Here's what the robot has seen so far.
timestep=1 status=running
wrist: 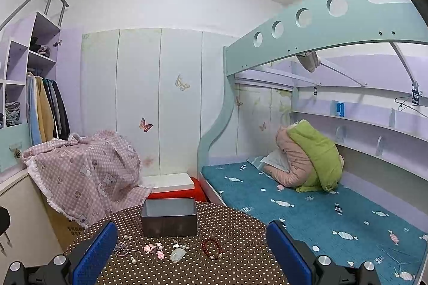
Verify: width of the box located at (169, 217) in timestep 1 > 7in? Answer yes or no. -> no
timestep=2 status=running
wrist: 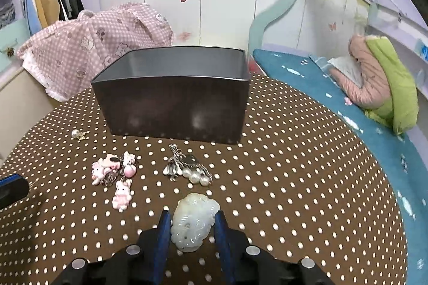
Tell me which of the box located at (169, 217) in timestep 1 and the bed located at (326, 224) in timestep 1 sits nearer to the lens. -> The box.
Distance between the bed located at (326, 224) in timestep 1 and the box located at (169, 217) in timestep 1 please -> ~38.3in
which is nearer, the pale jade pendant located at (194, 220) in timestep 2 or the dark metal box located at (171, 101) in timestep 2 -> The pale jade pendant, it seems.
